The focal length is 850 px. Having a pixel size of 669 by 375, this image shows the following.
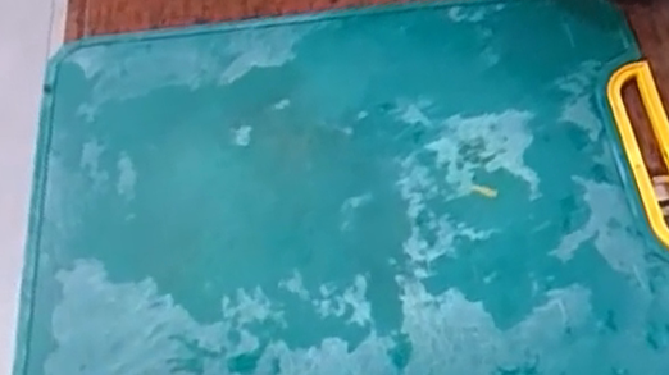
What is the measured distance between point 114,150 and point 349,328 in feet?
0.664

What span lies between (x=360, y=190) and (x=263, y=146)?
0.075 m

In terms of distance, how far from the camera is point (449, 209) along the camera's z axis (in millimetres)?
512

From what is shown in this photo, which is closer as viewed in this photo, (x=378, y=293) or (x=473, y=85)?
(x=378, y=293)

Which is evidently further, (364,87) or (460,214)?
(364,87)

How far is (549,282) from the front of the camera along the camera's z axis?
0.482 m

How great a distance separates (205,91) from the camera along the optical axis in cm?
57.9

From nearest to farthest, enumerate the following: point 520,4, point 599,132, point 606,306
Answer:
point 606,306 → point 599,132 → point 520,4

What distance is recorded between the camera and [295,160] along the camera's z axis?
54.5 cm

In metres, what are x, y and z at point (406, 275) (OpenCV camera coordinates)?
(0.042, 0.051, 0.493)

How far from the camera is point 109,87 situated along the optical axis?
23.29 inches

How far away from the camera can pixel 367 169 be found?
53.1 cm

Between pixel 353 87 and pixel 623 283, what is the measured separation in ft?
0.696

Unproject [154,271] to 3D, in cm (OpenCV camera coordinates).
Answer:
(-10.7, 5.0, 50.6)

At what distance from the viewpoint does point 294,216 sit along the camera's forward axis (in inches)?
20.54

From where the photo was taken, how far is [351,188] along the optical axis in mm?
524

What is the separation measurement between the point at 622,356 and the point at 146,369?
26.2 centimetres

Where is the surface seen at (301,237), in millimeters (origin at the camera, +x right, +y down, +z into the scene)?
(-20, 30, 514)

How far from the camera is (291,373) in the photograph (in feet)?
1.520

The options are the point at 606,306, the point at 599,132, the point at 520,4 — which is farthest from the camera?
the point at 520,4

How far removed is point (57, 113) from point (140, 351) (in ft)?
0.631

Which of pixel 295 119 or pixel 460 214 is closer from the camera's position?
pixel 460 214

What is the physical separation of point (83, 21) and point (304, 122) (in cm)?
21.5
